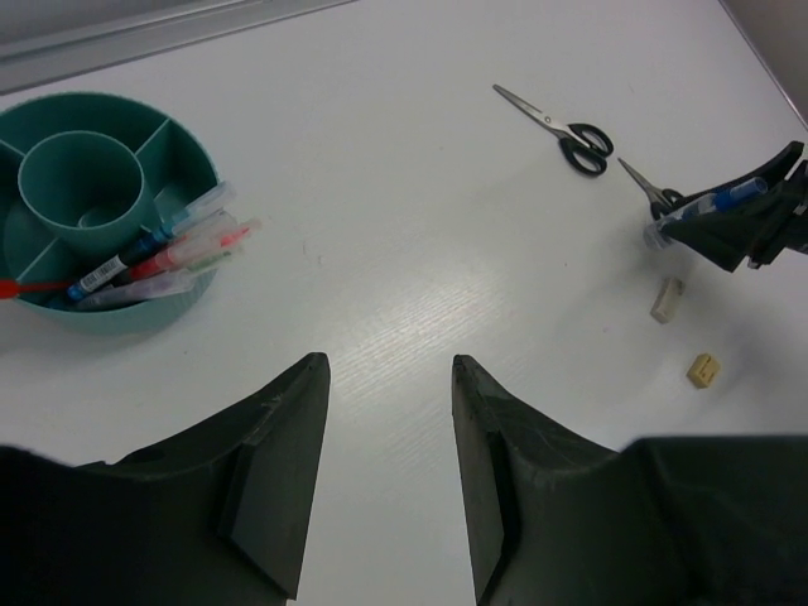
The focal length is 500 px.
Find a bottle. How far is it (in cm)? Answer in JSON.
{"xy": [720, 201], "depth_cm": 47.5}
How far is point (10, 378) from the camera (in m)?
0.344
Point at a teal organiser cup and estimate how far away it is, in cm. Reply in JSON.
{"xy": [99, 167], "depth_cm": 31.3}
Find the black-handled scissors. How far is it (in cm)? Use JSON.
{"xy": [585, 144], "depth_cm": 55.5}
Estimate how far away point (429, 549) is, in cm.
40.4
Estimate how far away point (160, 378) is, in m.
0.374
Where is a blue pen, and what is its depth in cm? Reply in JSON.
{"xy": [208, 202], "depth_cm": 29.2}
